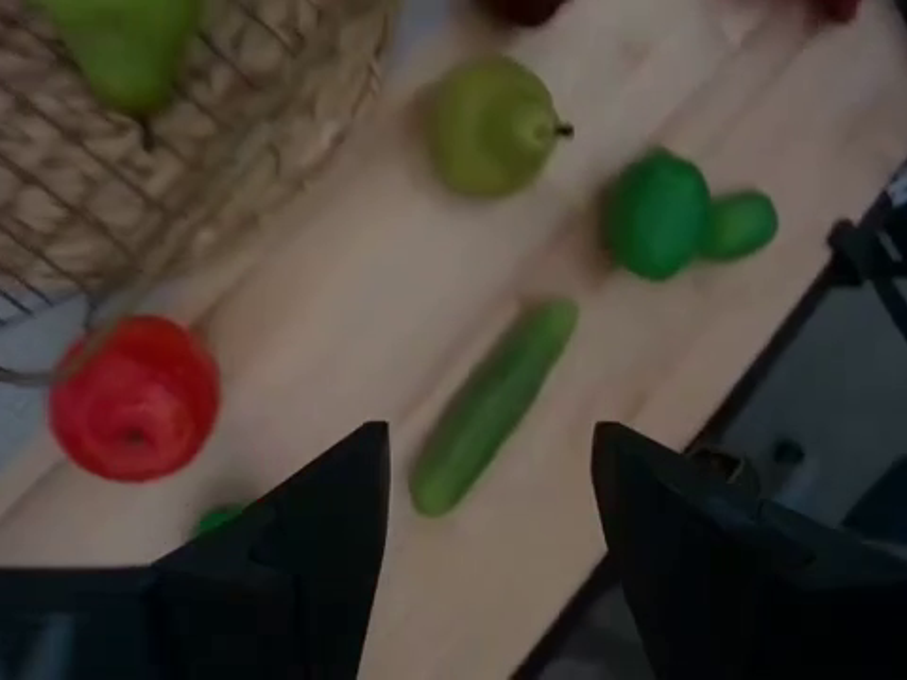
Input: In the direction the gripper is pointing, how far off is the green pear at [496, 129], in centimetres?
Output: 25.6
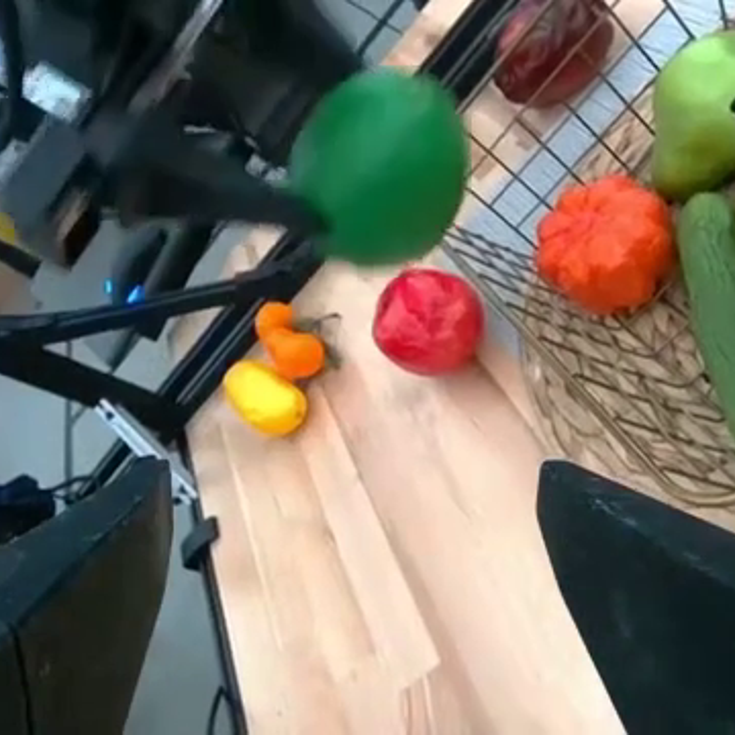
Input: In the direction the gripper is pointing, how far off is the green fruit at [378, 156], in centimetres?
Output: 13.7
